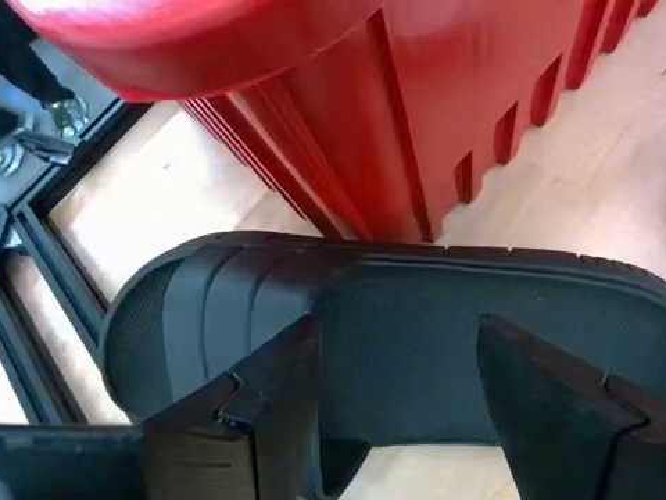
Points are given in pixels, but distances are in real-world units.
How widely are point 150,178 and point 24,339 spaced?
14.0 centimetres

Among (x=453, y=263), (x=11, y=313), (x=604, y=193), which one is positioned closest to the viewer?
(x=453, y=263)

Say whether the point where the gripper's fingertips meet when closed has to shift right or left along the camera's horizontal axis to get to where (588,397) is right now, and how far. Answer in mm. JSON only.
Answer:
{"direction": "right", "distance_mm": 24}

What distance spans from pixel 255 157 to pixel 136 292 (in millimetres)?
90

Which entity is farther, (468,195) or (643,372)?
(468,195)

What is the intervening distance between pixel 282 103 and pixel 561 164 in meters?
0.190

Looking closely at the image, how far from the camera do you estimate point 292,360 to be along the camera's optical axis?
0.076 meters

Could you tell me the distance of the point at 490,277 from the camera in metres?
0.166

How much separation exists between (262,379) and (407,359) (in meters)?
0.115

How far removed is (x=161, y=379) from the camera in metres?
0.210

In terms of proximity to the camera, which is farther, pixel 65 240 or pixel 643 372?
pixel 65 240

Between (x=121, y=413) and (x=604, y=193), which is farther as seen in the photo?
(x=121, y=413)

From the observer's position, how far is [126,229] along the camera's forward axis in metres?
0.331

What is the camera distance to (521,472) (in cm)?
6.9

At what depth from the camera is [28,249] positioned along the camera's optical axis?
0.332 m

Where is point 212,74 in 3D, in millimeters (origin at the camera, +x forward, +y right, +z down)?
(79, -21, -31)

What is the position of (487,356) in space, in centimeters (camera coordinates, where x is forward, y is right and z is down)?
(8.0, 2.8, 1.9)

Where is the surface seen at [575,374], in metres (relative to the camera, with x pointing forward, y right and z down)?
(0.071, 0.039, 0.020)

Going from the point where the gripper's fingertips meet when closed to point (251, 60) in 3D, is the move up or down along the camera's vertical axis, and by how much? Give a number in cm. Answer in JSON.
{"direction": "up", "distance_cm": 5.3}

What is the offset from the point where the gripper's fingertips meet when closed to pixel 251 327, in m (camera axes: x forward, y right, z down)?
(0.051, -0.041, 0.007)

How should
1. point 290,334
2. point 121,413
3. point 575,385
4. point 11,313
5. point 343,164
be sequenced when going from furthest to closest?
point 11,313, point 121,413, point 343,164, point 290,334, point 575,385

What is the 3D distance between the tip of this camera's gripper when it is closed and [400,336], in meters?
0.067

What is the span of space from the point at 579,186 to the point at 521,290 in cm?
10.8

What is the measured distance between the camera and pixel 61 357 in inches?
11.89

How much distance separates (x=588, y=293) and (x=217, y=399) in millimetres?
143

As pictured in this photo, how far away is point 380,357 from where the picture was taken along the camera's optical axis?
0.574 ft

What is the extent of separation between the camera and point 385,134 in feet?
0.479
